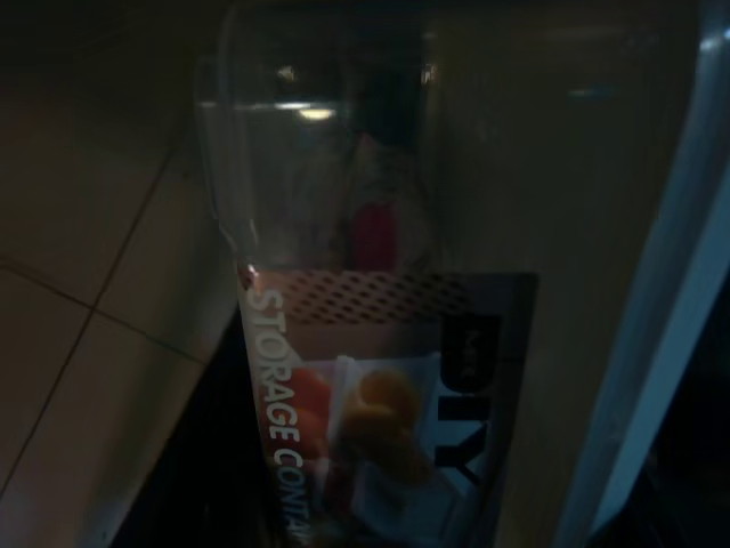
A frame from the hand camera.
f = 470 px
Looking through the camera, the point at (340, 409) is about 6.2 centimetres away.
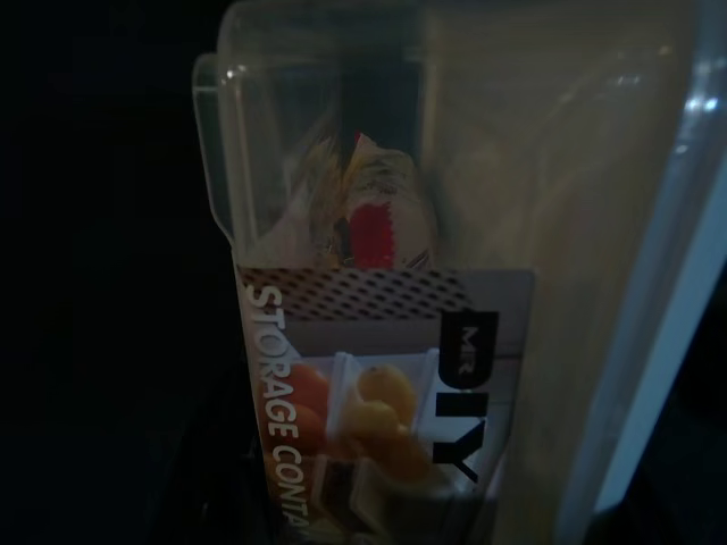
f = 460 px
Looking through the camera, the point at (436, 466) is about 6.6 centimetres away.
